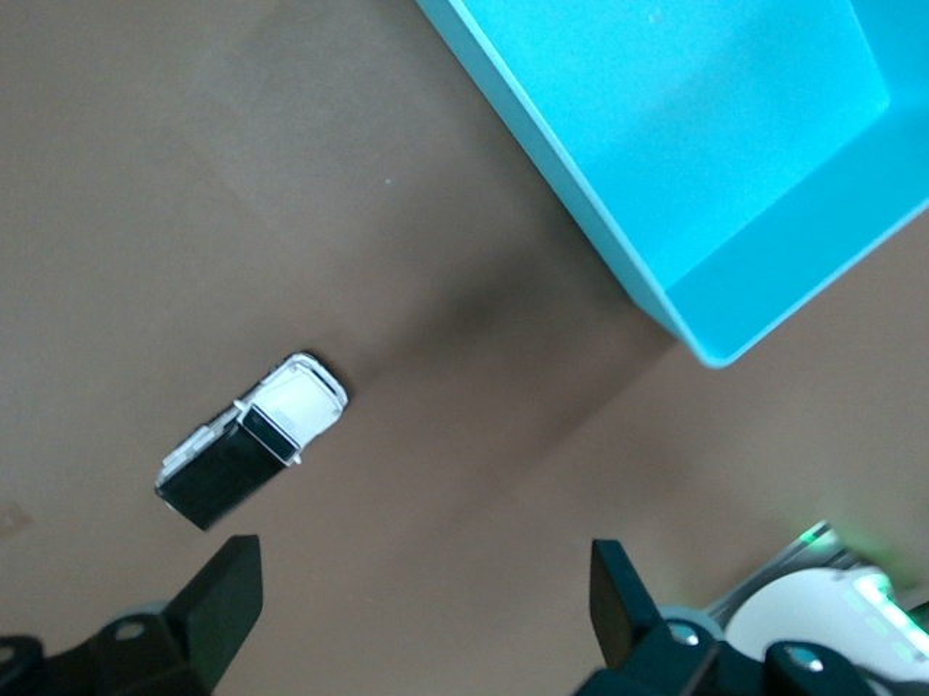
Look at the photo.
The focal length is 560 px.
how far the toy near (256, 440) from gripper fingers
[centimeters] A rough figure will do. 22 cm
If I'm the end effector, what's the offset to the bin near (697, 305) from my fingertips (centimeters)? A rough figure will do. Right by 16 cm / up by 7 cm / forward by 21 cm
